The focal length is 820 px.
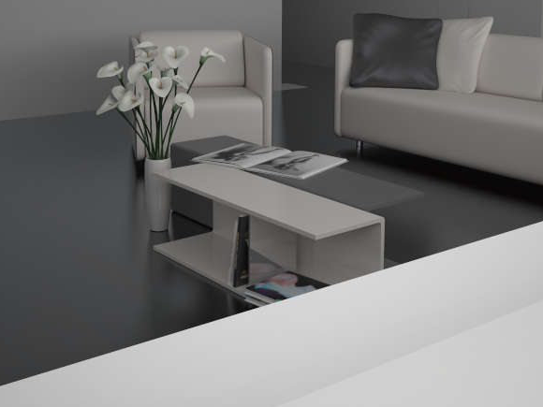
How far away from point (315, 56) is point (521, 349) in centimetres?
876

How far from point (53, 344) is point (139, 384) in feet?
6.99

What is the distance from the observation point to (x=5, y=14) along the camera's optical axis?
18.8 feet

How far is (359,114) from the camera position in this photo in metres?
4.90

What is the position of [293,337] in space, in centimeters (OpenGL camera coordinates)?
(2, -9, -59)

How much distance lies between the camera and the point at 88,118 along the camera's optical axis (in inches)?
236

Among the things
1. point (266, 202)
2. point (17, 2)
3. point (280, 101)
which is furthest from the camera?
point (280, 101)

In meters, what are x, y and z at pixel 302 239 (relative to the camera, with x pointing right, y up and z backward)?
(0.11, -0.13, -3.04)

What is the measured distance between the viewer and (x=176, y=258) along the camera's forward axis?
3.21 metres

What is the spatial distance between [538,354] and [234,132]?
4.18 m

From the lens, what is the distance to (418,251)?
3.31 meters

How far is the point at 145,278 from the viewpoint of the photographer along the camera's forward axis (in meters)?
3.06

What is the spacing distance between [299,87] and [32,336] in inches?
202

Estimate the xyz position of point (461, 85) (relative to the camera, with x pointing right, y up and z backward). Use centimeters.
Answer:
(113, 70, -482)

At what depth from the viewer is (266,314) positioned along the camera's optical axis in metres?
0.63

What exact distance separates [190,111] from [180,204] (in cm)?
59

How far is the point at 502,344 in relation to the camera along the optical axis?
44 cm

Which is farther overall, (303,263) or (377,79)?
(377,79)

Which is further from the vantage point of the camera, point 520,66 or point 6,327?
point 520,66

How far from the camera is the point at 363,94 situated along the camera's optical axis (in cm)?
485

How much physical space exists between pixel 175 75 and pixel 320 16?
5.82 m

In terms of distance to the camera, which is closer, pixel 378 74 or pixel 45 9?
pixel 378 74

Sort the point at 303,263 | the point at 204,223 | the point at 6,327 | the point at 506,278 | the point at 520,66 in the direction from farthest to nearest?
the point at 520,66, the point at 204,223, the point at 303,263, the point at 6,327, the point at 506,278
